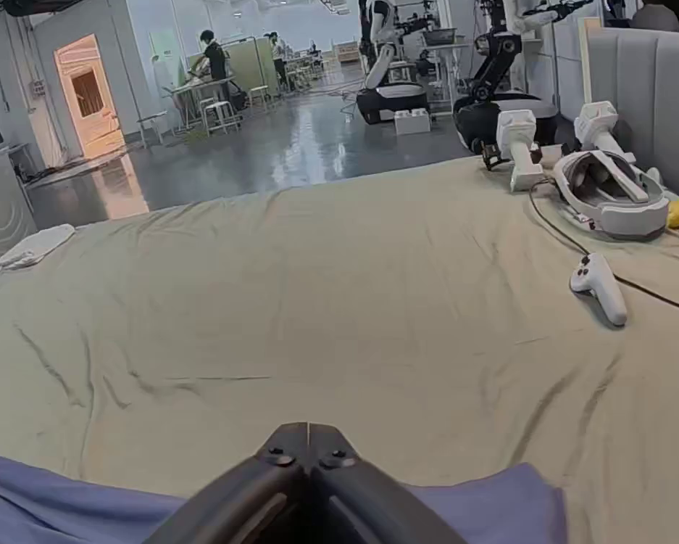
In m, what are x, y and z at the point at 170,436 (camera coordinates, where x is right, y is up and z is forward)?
(-0.201, -0.202, 0.447)

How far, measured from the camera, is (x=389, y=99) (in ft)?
12.225

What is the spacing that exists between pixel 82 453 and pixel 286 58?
6.847m

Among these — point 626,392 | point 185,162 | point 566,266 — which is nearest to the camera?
point 626,392

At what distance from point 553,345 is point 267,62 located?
666.8 centimetres

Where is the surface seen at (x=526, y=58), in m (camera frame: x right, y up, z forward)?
(1.964, 2.155, 3.599)

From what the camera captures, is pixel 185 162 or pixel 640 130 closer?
pixel 640 130

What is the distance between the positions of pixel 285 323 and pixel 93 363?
326 millimetres

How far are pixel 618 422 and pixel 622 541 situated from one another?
13.7 cm

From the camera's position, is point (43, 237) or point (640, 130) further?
point (43, 237)

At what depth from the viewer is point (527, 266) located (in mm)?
632

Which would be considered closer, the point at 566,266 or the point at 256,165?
the point at 566,266

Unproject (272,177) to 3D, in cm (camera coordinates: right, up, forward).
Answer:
(-53.1, 74.8, 316.8)

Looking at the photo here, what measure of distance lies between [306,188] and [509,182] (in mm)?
557

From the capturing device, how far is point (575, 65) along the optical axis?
100.08 inches

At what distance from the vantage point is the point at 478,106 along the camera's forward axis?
245.6cm

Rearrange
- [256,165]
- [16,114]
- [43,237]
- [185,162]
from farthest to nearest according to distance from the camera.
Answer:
[16,114] > [185,162] > [256,165] > [43,237]

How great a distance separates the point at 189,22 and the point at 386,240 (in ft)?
23.906

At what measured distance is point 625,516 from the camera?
0.270 metres

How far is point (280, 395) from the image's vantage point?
490 millimetres

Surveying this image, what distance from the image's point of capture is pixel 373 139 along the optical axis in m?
3.548

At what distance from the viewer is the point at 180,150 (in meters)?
5.044

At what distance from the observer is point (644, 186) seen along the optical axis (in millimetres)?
691
